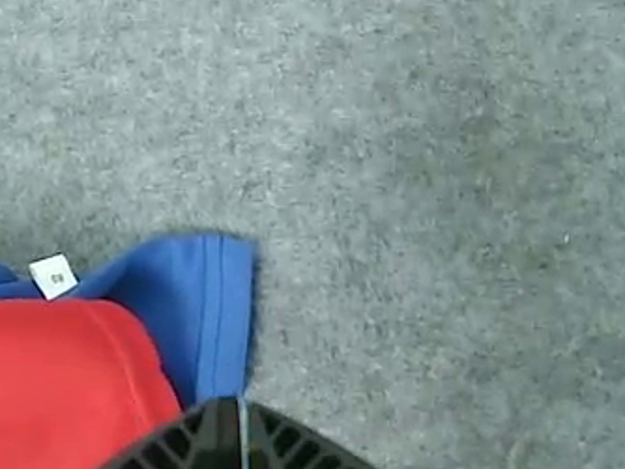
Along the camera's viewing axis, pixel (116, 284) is 31 centimeters out.
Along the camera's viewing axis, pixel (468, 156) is 33 centimeters out.
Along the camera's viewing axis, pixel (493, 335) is 31 centimeters out.
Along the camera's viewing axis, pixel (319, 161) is 34 centimeters out.
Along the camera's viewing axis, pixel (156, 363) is 28 centimeters out.
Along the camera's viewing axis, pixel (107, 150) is 34 centimeters out.
